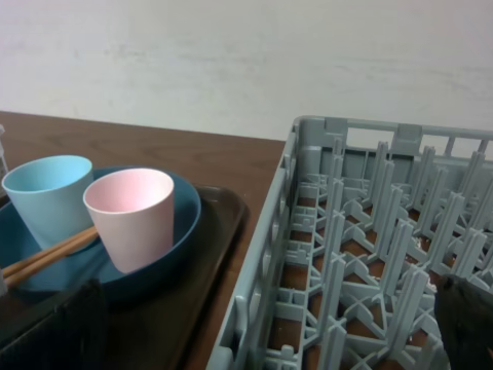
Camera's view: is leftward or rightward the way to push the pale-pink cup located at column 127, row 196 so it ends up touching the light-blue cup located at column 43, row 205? leftward
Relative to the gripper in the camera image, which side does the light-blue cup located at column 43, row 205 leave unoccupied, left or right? right
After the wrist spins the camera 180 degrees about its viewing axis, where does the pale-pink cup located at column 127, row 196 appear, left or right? right
